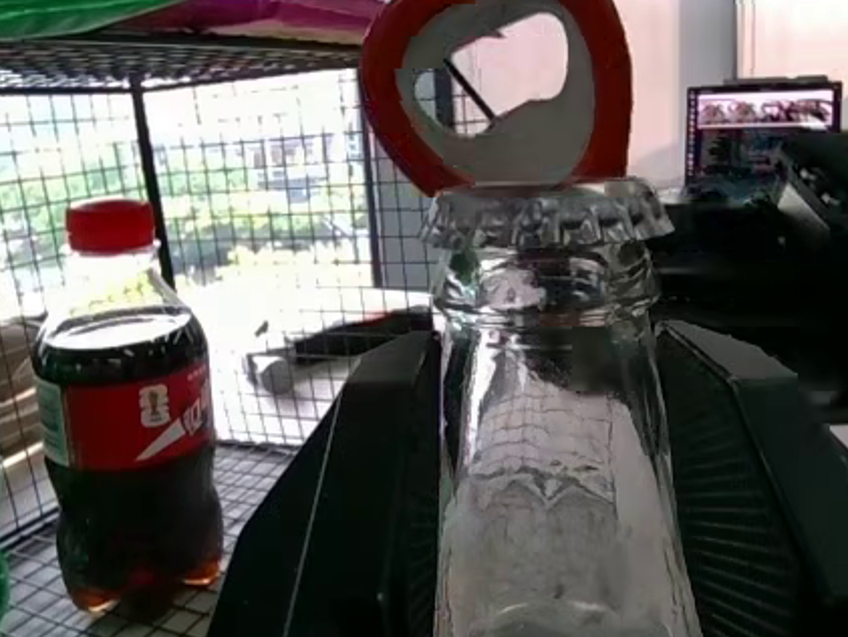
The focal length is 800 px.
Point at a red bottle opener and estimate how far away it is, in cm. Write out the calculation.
Pixel: (562, 138)
Edge pixels: (361, 78), (627, 53)
Size in pixels = √((627 − 361)² + (78 − 53)²) = 267 px
True size ≈ 3.2 cm
Distance = focal length × true size ÷ size in pixels = 800 × 3.2 ÷ 267 = 9.6 cm
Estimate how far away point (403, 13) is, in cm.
8.9
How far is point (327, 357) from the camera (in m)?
0.60
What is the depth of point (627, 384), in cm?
9.5
